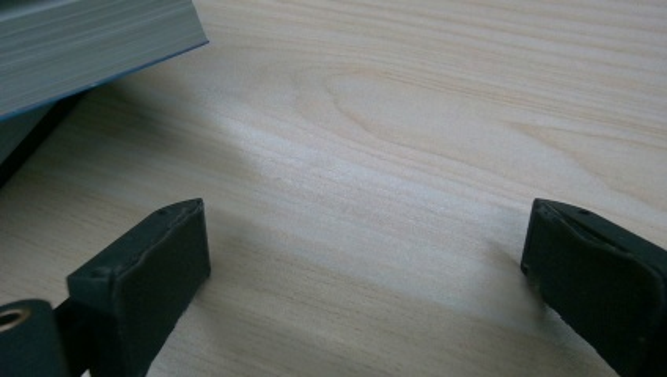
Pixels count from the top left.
The distance from the camera to the spot at pixel (x=628, y=322) is 2.3 inches.
The spot at pixel (x=534, y=66) has a depth from the camera of 5.3 inches.
The distance separating the spot at pixel (x=534, y=66) and the spot at pixel (x=628, y=322) is roughly 4.3 inches.
Taking depth into account, the spot at pixel (x=559, y=286) and the spot at pixel (x=563, y=102) are 3.3 inches apart.
For the spot at pixel (x=249, y=22) versus the spot at pixel (x=455, y=106), the deeper object is the spot at pixel (x=249, y=22).
